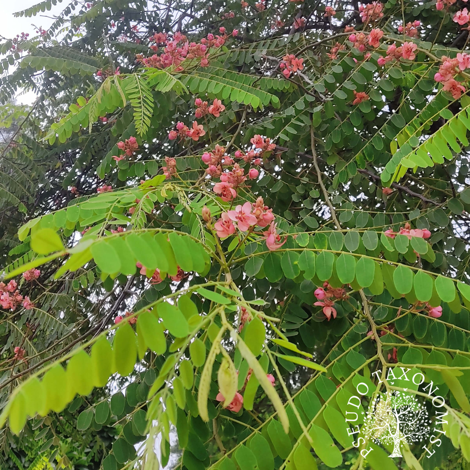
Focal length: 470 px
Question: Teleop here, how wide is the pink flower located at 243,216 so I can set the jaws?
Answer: 0.022 metres, roughly.

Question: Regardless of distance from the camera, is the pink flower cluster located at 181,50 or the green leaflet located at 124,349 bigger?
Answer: The pink flower cluster, at its longest.

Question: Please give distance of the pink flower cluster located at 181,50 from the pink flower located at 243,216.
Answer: They're about 0.575 metres apart.

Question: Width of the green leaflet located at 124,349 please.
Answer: roughly 0.016 metres

